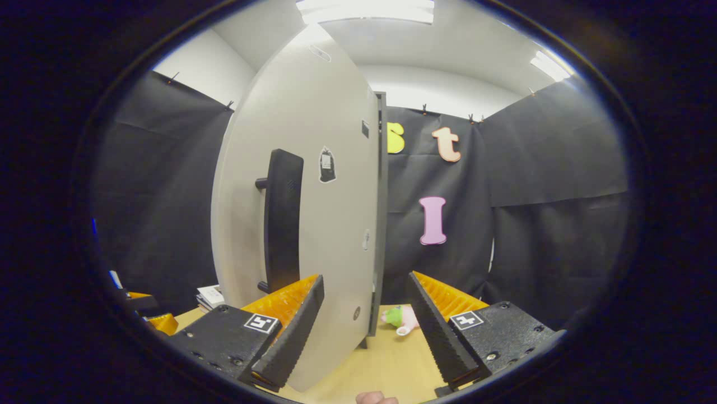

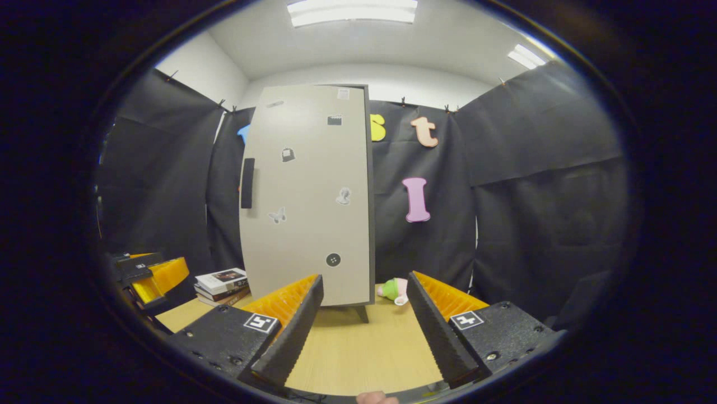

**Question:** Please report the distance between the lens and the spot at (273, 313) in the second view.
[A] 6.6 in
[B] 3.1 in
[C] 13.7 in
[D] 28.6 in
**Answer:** [B]

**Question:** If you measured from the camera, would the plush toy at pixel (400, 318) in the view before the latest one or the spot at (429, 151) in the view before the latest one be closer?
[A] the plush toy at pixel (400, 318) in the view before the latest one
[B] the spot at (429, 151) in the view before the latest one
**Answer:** [A]

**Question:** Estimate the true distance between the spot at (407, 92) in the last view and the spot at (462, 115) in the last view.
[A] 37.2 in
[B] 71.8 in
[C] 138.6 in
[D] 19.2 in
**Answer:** [D]

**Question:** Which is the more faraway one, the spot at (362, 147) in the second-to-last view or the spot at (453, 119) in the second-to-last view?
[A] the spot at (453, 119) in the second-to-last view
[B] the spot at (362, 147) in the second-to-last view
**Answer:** [A]

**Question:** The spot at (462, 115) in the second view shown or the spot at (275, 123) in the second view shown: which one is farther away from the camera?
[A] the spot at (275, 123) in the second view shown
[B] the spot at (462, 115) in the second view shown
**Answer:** [B]

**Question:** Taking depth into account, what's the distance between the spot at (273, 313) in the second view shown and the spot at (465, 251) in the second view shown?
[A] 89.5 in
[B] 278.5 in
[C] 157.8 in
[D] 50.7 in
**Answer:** [D]

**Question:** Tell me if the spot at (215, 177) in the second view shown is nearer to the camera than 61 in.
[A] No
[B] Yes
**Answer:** [B]

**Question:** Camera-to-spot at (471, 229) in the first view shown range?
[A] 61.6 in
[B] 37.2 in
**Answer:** [B]

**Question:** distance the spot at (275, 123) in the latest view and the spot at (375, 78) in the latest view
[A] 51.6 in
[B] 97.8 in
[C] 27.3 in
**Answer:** [A]

